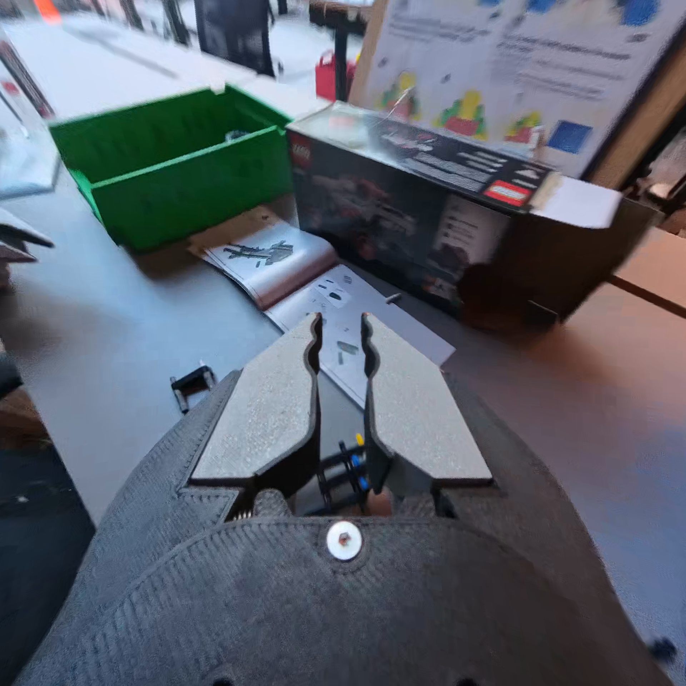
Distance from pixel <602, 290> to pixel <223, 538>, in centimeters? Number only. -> 49.6
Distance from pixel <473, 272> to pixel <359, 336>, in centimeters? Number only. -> 13.5
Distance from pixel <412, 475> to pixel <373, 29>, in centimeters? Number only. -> 51.0
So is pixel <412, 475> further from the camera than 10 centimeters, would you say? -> No
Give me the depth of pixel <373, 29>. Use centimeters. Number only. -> 35.7
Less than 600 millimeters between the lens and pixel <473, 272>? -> Yes
